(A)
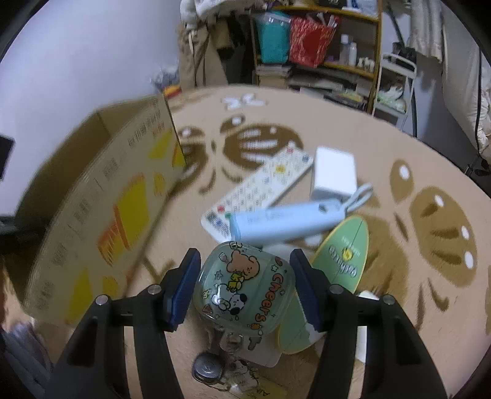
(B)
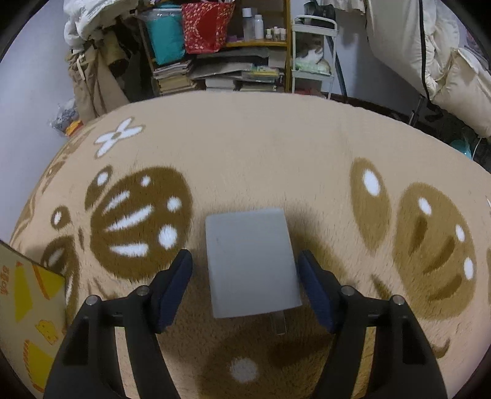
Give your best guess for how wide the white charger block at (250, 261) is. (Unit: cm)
It's about 5 centimetres across.
